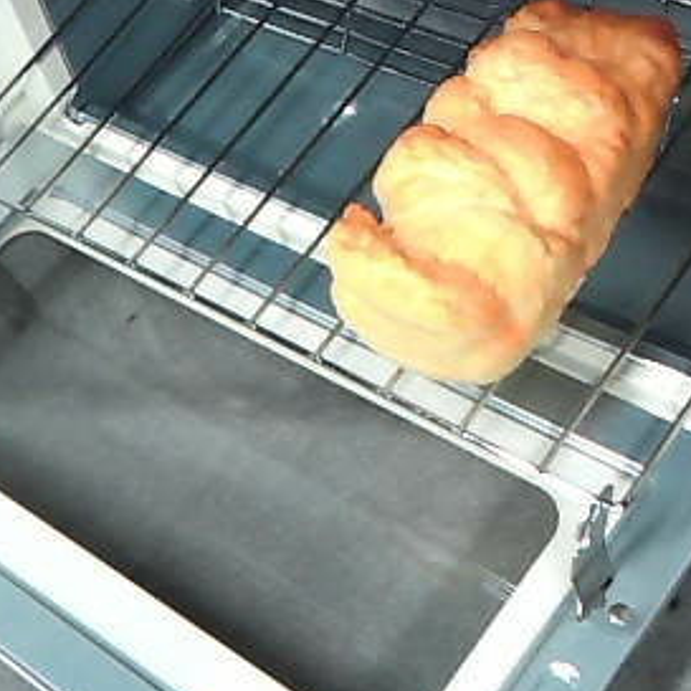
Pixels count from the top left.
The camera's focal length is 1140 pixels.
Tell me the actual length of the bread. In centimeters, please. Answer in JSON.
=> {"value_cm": 10.5}
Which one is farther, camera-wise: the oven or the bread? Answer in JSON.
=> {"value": "oven"}
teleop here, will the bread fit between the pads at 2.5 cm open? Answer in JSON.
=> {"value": false}
